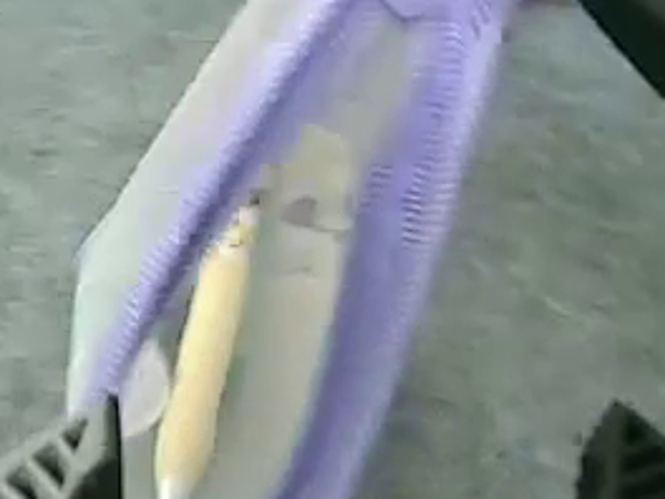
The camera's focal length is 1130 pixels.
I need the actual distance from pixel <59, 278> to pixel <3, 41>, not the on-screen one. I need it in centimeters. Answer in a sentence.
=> Going straight from pixel <59, 278> to pixel <3, 41> covers 9.9 cm.
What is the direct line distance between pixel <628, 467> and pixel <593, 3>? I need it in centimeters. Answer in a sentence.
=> Measured point to point, pixel <628, 467> and pixel <593, 3> are 5.5 cm apart.
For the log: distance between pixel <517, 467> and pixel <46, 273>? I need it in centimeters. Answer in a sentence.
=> Taking depth into account, pixel <517, 467> and pixel <46, 273> are 16.1 cm apart.
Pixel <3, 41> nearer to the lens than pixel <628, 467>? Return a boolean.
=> False
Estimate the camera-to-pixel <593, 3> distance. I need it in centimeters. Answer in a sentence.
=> From the viewpoint of this photo, pixel <593, 3> is 13.8 cm away.
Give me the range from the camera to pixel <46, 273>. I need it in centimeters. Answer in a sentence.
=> The range from the camera to pixel <46, 273> is 35.8 cm.
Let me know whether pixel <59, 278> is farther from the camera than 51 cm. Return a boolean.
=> False
